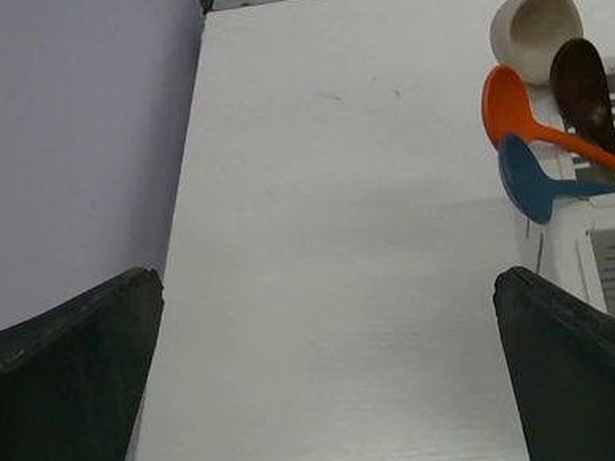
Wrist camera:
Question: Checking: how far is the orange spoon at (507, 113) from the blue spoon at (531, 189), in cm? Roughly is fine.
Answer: About 4 centimetres

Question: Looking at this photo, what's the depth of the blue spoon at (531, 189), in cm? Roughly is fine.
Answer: About 26 centimetres

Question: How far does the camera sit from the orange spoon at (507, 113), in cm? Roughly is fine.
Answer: About 27 centimetres

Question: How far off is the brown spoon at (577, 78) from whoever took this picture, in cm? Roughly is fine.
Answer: About 31 centimetres

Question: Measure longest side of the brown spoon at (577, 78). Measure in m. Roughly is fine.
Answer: About 0.05 metres

